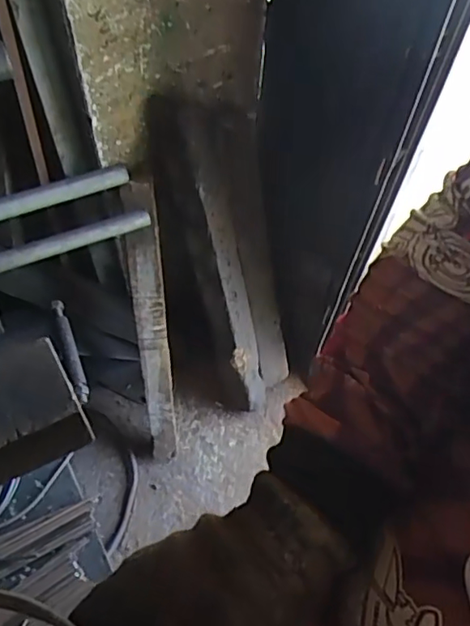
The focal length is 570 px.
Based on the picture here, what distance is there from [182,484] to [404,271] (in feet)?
3.420

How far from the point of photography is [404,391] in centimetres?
29.0

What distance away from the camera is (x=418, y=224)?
320 millimetres

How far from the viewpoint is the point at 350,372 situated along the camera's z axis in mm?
298

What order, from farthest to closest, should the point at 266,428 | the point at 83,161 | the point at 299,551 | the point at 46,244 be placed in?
1. the point at 266,428
2. the point at 83,161
3. the point at 46,244
4. the point at 299,551

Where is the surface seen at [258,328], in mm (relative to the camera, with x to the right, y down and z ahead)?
(54, 35, 1286)

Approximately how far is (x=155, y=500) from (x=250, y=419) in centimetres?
28.2

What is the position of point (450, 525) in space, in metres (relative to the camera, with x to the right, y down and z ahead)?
(0.095, 0.093, 0.251)

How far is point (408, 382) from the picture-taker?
0.291 metres

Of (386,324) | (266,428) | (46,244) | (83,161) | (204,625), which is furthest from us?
(266,428)

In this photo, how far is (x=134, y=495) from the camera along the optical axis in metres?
1.224

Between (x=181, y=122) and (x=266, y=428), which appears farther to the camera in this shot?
(x=266, y=428)

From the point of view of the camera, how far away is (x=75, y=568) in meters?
0.779

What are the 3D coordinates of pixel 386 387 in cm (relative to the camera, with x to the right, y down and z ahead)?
(7.7, 3.8, 29.0)

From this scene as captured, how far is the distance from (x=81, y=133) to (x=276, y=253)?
44.3cm

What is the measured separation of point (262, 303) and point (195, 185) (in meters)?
0.382

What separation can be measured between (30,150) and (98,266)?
332mm

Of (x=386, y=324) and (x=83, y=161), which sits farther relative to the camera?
(x=83, y=161)

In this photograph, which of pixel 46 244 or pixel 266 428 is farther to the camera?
pixel 266 428

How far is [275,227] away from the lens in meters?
1.118

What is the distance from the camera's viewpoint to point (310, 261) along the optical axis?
118.9 centimetres

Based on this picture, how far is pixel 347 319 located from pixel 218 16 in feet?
2.269

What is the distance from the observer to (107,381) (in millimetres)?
1325
